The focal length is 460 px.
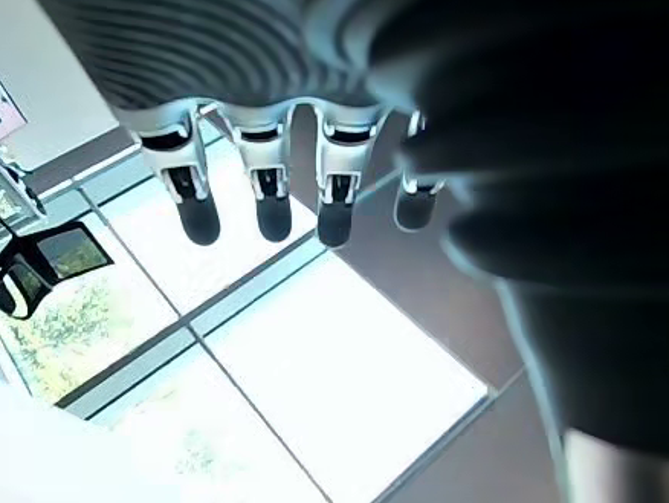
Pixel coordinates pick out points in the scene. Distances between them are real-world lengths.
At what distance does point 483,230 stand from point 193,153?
0.262 feet

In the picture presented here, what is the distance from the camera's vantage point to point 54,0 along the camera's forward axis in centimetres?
6.9

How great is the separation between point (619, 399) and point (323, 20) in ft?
0.205

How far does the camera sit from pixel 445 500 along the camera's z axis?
2157 millimetres

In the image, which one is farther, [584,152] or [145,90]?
[145,90]

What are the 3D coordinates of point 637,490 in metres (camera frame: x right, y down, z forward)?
(0.039, 0.031, 0.063)

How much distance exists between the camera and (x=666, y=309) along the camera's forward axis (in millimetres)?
56

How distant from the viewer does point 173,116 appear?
9.3cm

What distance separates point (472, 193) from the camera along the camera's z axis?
64 millimetres

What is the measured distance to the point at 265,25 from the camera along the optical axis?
0.233 feet

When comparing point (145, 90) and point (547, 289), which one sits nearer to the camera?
point (547, 289)

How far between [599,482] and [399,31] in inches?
2.58

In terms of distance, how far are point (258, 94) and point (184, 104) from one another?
17 mm

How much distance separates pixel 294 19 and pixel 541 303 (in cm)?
5.2

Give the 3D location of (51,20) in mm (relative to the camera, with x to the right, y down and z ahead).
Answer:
(-45, -37, 72)

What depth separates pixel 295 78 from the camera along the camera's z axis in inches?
3.20

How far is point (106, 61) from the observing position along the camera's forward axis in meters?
0.078

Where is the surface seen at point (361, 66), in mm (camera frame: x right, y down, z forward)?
(4, -26, 68)

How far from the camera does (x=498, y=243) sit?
0.063 meters
